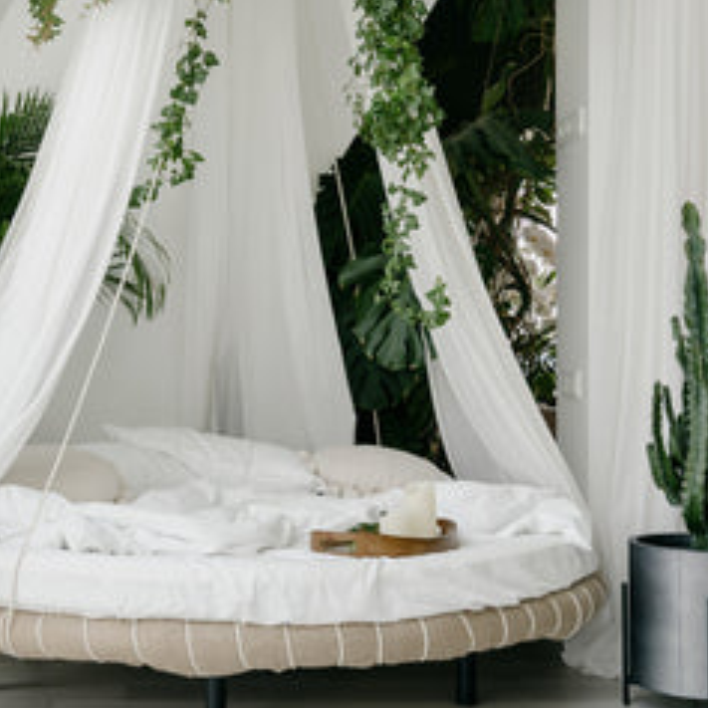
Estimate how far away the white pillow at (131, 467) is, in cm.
416.4
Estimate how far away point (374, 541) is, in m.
3.211
